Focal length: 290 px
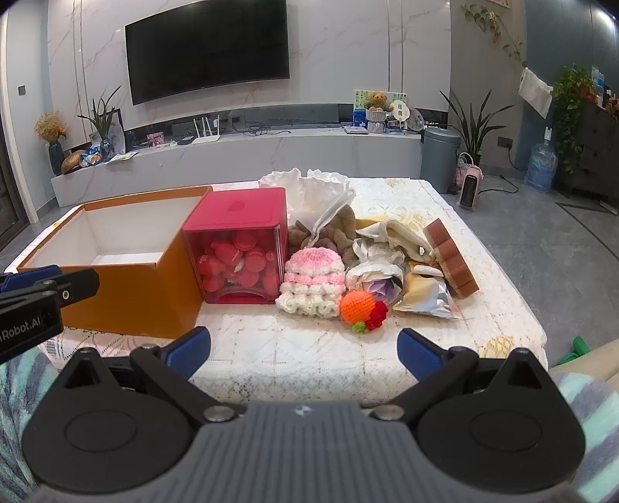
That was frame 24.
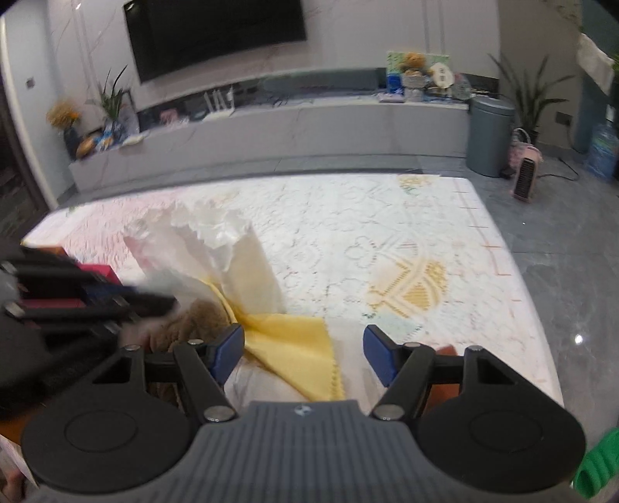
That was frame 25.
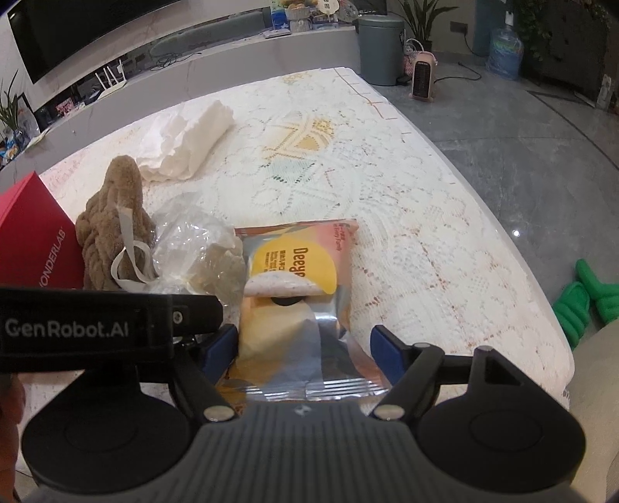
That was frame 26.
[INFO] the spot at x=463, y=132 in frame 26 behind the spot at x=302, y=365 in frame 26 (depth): 81.2 cm
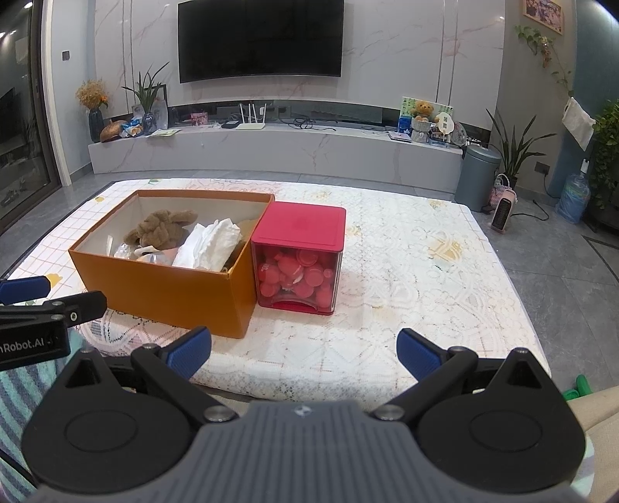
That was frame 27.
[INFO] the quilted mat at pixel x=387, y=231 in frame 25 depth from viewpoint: 33.7 cm
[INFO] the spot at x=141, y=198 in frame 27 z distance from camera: 47.6 cm
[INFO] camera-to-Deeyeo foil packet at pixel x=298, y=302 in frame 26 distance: 12.8 cm
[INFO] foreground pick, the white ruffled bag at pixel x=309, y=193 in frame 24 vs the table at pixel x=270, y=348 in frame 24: the table
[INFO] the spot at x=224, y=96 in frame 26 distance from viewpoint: 41.0 cm
